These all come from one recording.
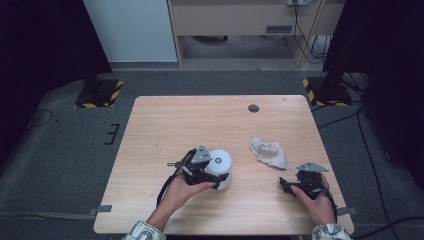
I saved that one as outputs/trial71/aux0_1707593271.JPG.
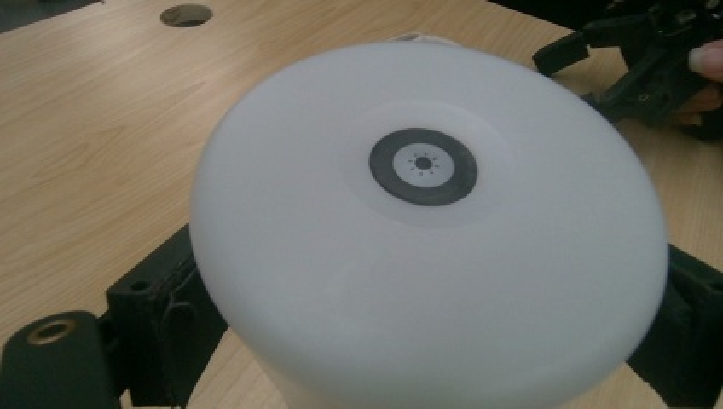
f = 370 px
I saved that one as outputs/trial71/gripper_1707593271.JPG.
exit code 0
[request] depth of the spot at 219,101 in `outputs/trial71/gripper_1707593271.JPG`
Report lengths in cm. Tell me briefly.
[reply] I'd say 28.6 cm.
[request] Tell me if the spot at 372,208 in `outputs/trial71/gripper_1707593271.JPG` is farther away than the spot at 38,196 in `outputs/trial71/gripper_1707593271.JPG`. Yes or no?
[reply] No
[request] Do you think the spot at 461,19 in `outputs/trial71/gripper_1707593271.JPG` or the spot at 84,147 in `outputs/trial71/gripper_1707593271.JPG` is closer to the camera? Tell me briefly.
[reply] It's the spot at 84,147 in `outputs/trial71/gripper_1707593271.JPG`.
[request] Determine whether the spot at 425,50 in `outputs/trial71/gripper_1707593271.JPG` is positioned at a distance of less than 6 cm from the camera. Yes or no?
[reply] No
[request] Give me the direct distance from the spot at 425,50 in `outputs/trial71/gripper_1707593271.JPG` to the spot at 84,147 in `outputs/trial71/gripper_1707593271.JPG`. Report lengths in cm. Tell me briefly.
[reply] They're about 25.6 cm apart.
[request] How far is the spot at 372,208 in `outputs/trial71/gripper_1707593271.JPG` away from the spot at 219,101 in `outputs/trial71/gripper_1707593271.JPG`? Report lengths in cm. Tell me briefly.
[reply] My estimate is 26.4 cm.
